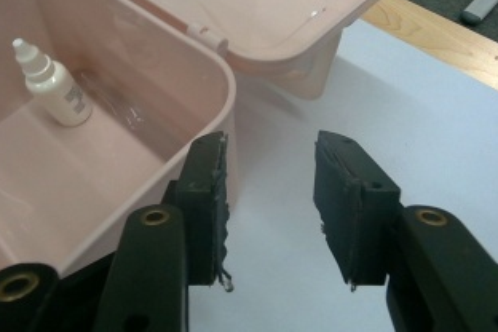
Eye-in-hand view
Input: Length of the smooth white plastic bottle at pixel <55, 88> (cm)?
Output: 8.1 cm
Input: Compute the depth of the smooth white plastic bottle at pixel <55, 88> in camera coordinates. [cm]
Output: 25.4 cm
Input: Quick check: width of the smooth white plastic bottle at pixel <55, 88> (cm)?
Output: 2.9 cm
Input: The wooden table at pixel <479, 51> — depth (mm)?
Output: 343 mm
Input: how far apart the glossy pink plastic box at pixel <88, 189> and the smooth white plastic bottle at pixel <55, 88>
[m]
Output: 0.079 m
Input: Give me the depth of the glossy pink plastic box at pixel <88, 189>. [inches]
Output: 10.4 in
